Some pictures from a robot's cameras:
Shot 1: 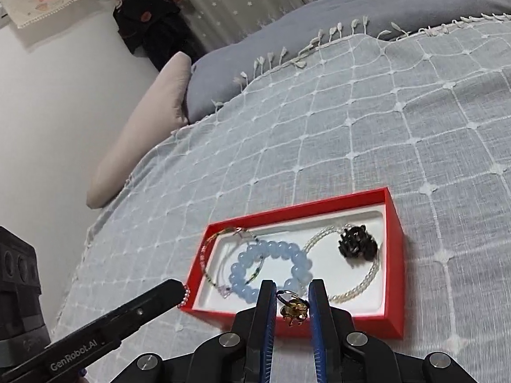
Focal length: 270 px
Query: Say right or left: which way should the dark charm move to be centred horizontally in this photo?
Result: left
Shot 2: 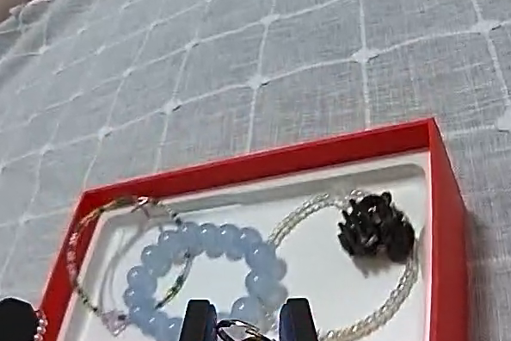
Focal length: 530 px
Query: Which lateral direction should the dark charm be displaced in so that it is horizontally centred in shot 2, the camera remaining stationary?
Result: left
